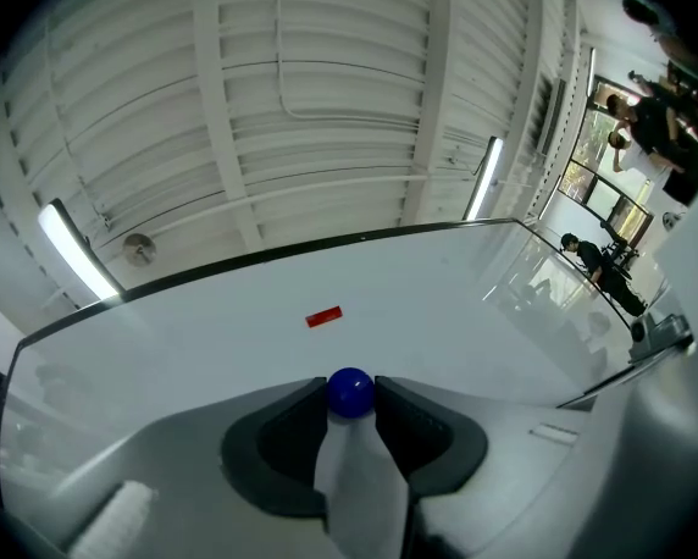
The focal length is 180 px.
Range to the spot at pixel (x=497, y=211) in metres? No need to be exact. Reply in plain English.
The spot at pixel (x=497, y=211) is at a depth of 2.7 m.
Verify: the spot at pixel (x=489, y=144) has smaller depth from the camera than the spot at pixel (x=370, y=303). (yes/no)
no
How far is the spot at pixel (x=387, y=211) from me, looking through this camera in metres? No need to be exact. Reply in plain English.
The spot at pixel (x=387, y=211) sits 1.8 m from the camera.
